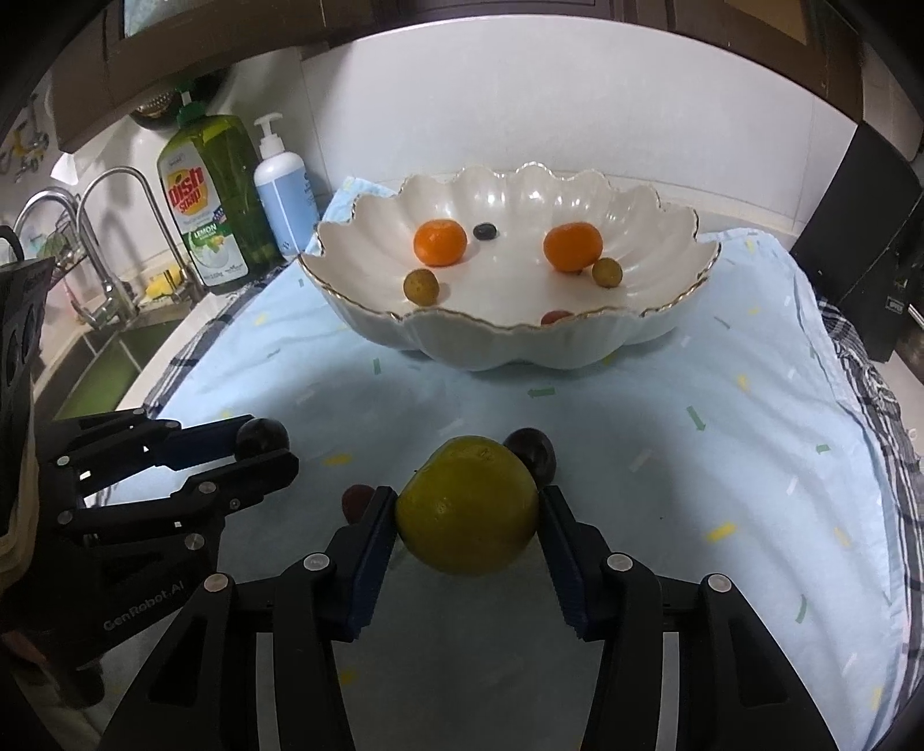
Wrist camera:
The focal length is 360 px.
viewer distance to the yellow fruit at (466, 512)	3.8 in
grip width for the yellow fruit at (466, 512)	1.6 in
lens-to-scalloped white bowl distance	9.8 in
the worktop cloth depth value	6.0 in
